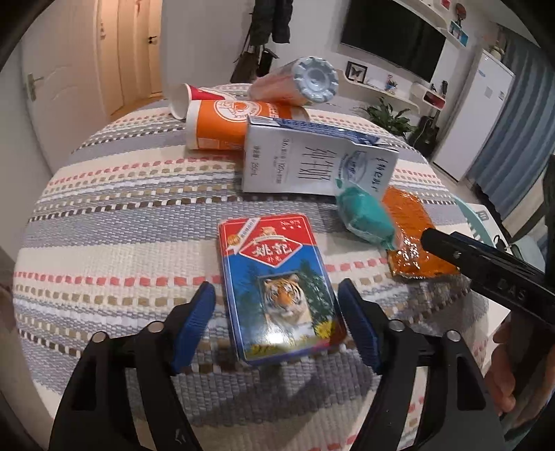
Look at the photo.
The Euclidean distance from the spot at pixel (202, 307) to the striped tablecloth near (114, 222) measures 12.4 cm.
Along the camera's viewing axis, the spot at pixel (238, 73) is 107.8 cm out.
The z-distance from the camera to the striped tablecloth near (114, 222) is 14.5 cm.
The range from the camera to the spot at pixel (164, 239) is 14.6 cm.
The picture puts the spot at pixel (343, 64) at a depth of 133.7 cm.
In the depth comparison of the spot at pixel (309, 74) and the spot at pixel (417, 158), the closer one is the spot at pixel (309, 74).
